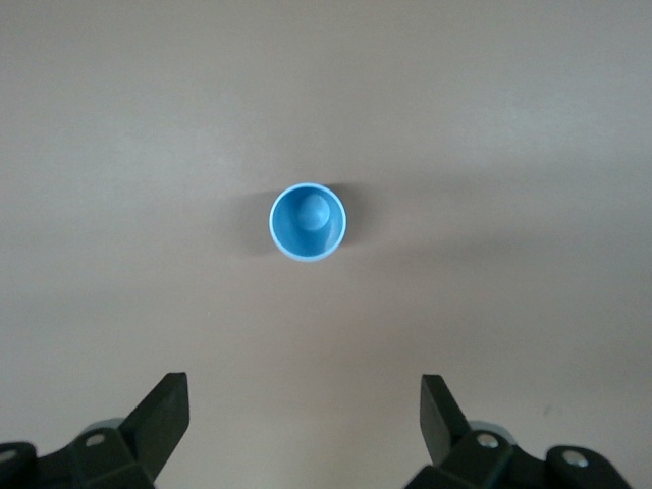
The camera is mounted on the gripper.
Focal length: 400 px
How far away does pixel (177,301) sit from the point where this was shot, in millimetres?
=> About 517 millimetres
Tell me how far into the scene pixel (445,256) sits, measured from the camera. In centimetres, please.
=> About 51.3 centimetres
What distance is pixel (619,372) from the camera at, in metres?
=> About 0.556 metres
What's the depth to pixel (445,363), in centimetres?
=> About 54.6 centimetres
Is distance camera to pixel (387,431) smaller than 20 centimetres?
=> No
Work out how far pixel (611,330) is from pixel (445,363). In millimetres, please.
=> About 234 millimetres
